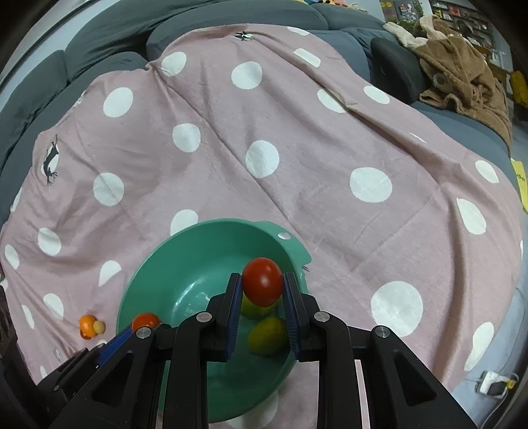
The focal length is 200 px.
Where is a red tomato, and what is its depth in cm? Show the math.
Location: (261, 274)
Edges: (262, 257), (262, 307)
Size in the image = 307 - 257 = 50 px
Actual size ≈ 3.1 cm
Distance from the camera = focal length × actual size / size in the image = 200 × 3.1 / 50 = 12.4 cm
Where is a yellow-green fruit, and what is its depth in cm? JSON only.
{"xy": [268, 337], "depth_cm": 16.4}
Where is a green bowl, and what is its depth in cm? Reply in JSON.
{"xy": [175, 285], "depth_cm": 24.3}
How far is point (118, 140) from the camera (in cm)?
29.0
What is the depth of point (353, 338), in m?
0.071
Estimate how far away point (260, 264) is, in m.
0.117
